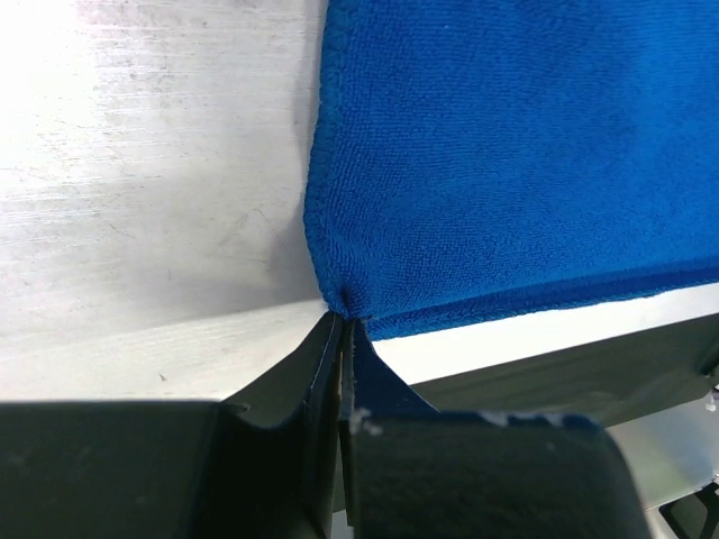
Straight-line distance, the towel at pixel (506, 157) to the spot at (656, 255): 116 mm.
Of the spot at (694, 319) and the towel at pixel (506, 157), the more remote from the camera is the spot at (694, 319).
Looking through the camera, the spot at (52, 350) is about 139 mm away.
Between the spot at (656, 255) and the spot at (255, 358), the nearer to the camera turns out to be the spot at (255, 358).
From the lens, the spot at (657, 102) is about 147 mm away.
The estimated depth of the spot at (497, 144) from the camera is 139 mm.
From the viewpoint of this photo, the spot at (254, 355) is 171 mm away.
